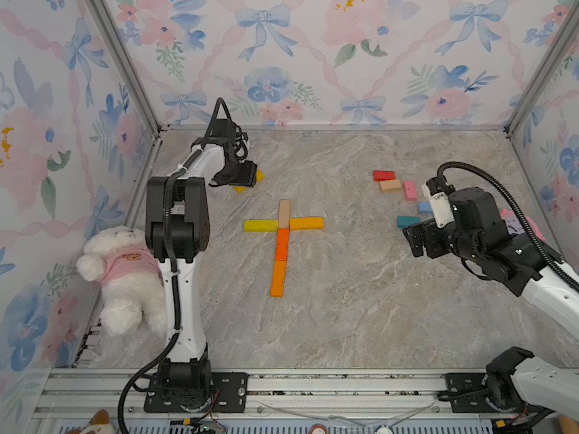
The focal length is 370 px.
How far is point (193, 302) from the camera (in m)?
0.639
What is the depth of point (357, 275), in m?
0.914
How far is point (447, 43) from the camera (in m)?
1.032
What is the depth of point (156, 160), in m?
1.162
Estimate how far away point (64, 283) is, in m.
0.816
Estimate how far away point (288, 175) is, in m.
1.108
